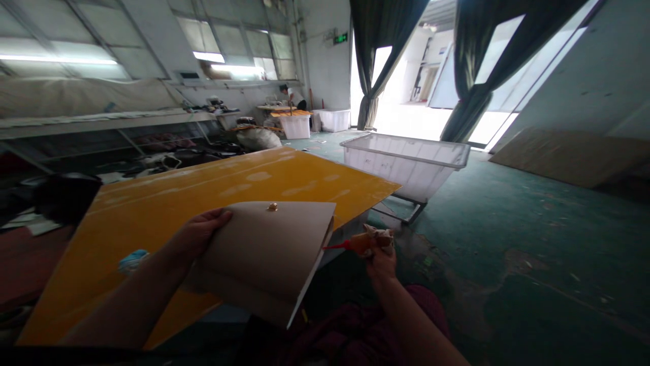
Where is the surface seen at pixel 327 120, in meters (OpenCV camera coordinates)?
(-0.025, -2.363, 4.450)

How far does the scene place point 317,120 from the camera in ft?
14.674

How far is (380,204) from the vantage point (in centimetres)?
155.6

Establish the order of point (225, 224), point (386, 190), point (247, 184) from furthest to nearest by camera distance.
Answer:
point (247, 184)
point (386, 190)
point (225, 224)

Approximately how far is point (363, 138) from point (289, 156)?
740mm

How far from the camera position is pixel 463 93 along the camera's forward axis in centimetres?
265.4

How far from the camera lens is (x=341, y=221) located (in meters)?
0.512

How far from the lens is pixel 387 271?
334 mm

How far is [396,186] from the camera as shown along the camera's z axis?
2.328 ft

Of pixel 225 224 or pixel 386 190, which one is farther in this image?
pixel 386 190

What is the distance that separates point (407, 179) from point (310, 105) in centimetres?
601.1

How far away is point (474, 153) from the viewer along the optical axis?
3207 millimetres

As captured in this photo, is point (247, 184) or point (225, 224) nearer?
point (225, 224)

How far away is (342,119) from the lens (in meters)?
4.622

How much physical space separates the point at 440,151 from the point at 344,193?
3.222 feet

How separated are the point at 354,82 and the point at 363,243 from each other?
17.718ft

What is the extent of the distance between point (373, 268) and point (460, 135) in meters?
3.913

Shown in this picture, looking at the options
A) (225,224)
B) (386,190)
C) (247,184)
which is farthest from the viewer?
(247,184)

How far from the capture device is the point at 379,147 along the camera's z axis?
1407 mm

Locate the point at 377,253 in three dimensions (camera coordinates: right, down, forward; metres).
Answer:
(0.112, 0.210, 0.369)

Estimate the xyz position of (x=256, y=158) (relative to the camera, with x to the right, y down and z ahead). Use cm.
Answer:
(-46.0, -22.3, 103.3)

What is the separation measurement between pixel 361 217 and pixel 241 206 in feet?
2.392
